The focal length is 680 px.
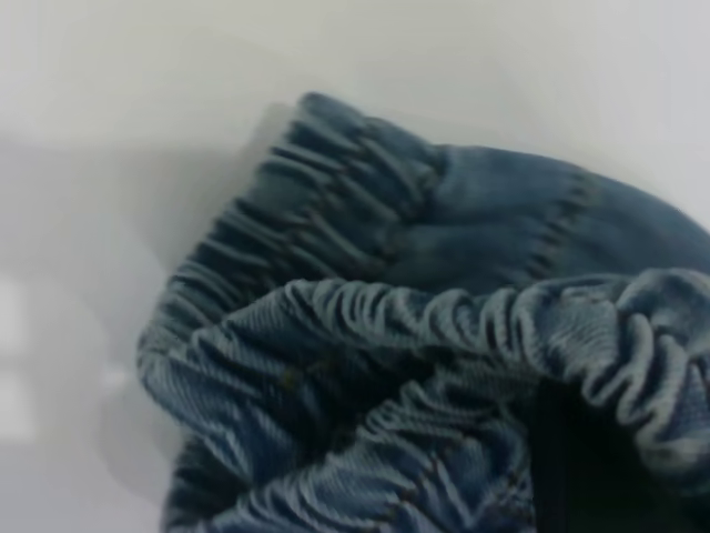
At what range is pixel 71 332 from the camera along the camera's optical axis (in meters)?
0.17

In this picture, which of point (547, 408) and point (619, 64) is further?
point (619, 64)

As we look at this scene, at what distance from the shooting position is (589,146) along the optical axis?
9.35 inches

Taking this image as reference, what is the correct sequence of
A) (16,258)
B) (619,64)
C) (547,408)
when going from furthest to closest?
(619,64) > (16,258) > (547,408)

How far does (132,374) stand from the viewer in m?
0.18

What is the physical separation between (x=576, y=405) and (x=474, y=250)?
0.255 ft

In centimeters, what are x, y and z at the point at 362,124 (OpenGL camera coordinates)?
(0.0, 4.1, -18.4)

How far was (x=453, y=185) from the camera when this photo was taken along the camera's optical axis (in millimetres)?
187

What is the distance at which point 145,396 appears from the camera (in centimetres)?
17.8

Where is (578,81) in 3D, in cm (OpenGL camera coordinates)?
(7.4, 6.7, -23.6)

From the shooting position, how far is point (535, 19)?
0.23m

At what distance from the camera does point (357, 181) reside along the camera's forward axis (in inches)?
7.12

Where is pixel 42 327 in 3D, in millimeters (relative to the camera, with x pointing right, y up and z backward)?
(-79, -13, -169)

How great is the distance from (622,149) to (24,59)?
191 mm

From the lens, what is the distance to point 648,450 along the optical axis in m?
0.11

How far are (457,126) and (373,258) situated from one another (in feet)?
0.20

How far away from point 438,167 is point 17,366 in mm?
119

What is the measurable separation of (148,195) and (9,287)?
4.0 cm

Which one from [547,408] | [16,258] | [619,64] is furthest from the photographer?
[619,64]

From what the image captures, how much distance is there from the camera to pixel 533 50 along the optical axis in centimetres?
22.9

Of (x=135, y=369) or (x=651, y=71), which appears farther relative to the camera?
(x=651, y=71)

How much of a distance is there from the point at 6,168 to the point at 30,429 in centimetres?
6.4

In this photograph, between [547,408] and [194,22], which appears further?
[194,22]
